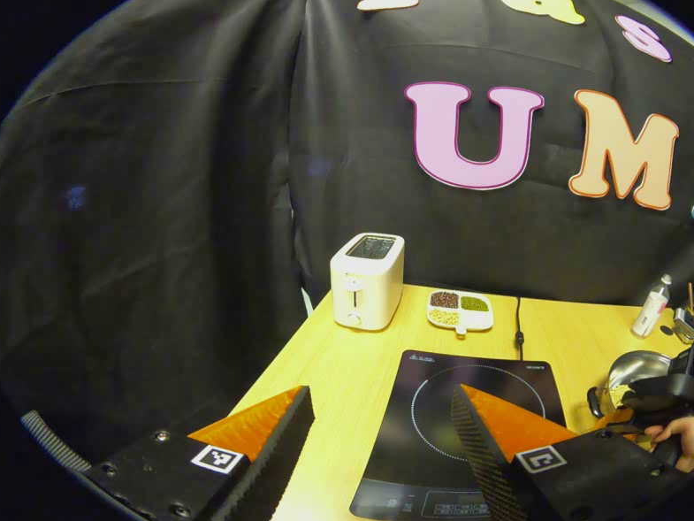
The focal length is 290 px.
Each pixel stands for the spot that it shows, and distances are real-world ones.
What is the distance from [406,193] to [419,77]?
34.3cm

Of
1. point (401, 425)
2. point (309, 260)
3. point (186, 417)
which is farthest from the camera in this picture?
point (309, 260)

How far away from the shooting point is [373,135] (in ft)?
2.098

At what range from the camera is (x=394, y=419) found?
0.315m

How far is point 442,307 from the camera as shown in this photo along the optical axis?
612 millimetres

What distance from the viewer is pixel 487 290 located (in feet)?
2.185

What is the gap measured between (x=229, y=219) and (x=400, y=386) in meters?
0.546

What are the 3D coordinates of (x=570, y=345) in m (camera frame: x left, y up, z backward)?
(-0.468, -0.207, -0.436)

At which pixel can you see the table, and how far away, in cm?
(347, 367), 46.7 cm

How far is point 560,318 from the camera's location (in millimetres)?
525

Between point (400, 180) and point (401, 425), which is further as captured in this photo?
point (400, 180)

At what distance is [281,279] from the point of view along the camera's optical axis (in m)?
0.832

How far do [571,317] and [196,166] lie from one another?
0.953 meters

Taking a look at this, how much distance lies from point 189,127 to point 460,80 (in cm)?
60.4

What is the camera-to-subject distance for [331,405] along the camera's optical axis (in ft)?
1.258

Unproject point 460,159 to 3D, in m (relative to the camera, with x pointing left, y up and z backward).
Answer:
(-0.253, 0.267, -0.575)

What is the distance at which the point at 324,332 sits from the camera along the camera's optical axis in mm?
569

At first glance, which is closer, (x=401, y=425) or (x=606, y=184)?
(x=401, y=425)
